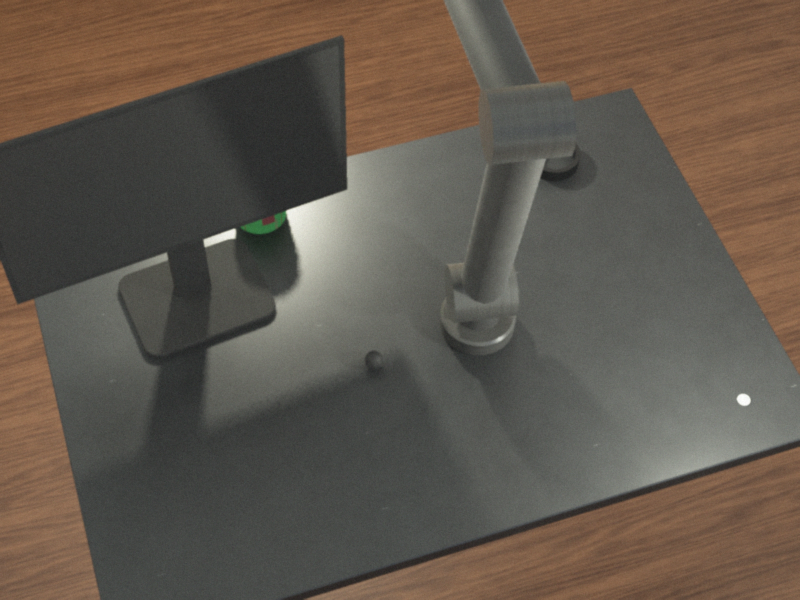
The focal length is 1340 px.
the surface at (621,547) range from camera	2.9 m.
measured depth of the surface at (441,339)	2.1 m.
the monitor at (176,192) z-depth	1.9 m.
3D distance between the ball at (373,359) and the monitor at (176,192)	0.4 m.
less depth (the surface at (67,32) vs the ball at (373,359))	The ball at (373,359).
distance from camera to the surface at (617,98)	2.4 m.
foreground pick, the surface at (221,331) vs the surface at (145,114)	The surface at (145,114).
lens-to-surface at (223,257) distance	2.2 m.
